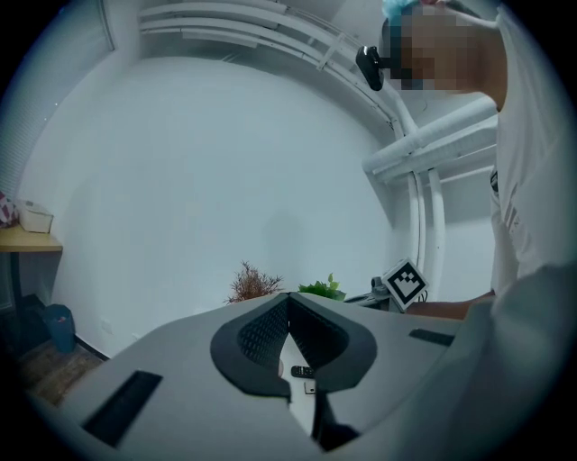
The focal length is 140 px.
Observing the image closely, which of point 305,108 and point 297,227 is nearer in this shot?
point 297,227

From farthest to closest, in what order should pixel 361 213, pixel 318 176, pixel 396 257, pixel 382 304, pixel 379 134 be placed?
1. pixel 379 134
2. pixel 396 257
3. pixel 361 213
4. pixel 318 176
5. pixel 382 304

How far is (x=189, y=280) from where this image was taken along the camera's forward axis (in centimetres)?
54.2

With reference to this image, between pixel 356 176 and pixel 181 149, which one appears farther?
pixel 356 176

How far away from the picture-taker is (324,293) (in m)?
0.562

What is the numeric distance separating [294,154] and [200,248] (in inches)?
30.93

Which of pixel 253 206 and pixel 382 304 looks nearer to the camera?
pixel 382 304

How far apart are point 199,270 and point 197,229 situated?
0.198 meters

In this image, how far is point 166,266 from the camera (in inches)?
19.92

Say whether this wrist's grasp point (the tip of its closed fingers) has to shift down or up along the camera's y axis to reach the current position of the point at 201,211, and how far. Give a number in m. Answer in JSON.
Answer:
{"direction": "up", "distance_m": 0.141}

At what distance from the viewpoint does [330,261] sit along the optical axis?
0.848 m

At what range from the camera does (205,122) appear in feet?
2.056

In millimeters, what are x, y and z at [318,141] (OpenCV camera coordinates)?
(239, -675, 932)

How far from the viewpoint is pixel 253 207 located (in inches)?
27.41

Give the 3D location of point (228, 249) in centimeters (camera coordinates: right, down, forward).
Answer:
(-28.7, 10.1, 62.6)

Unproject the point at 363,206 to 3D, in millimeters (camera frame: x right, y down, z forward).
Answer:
(636, -188, 1044)

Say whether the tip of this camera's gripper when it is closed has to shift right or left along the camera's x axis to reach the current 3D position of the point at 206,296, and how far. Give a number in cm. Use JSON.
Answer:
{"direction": "left", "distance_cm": 39.7}

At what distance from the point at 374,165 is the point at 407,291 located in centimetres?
125.6

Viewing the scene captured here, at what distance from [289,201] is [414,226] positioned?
101.7 cm

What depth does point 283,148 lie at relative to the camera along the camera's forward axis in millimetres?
805

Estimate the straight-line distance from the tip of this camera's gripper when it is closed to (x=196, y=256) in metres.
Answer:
0.637

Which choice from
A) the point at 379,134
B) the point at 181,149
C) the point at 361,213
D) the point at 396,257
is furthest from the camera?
the point at 379,134

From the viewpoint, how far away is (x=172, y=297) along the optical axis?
1.636 feet

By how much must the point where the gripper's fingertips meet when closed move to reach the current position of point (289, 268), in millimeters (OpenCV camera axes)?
(4, 167, 625)

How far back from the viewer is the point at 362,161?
3.690ft

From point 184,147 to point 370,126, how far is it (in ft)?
6.499

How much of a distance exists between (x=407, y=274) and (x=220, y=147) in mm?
924
